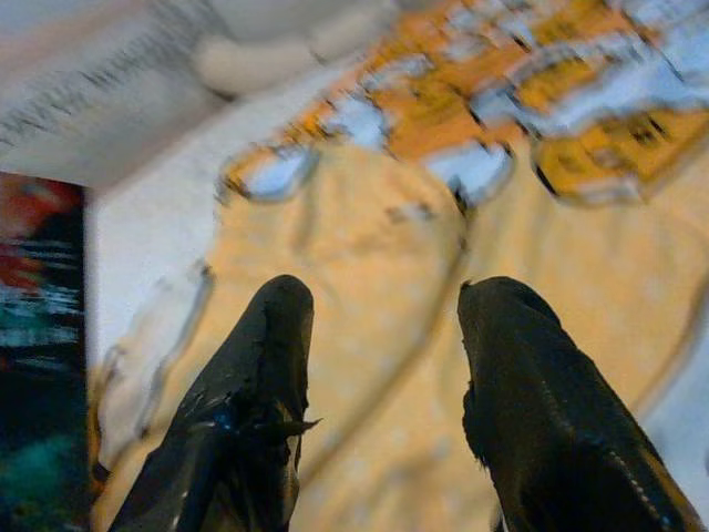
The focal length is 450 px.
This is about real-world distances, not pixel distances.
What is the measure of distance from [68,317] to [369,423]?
17.5 cm

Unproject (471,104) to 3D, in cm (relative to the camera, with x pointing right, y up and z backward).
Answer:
(14.2, 19.1, -54.4)

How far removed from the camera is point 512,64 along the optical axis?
58.3 centimetres

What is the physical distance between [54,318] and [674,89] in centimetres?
46.5

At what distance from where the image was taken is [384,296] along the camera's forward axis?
0.299m

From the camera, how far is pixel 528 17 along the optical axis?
740mm

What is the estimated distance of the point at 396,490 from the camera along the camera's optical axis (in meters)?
0.218

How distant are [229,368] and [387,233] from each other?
0.280 metres

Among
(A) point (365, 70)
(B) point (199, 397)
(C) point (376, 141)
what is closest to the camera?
(B) point (199, 397)

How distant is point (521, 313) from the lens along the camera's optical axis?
8.0 centimetres

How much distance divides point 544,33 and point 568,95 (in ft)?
0.758

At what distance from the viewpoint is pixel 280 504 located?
6.8 centimetres

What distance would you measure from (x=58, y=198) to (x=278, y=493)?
0.803 ft

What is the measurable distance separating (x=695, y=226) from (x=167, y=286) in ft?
1.300

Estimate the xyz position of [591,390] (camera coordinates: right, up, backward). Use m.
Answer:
(0.034, -0.018, -0.064)

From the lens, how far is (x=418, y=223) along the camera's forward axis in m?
0.329

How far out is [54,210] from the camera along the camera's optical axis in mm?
245

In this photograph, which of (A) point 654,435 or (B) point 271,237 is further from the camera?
(B) point 271,237

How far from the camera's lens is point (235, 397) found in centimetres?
6.3

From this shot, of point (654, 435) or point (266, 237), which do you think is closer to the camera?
point (654, 435)

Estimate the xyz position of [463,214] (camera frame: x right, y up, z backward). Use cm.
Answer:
(8.5, 3.7, -34.9)

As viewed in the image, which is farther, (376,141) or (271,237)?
(376,141)

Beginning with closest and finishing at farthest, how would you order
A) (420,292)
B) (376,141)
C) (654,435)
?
(654,435) → (420,292) → (376,141)
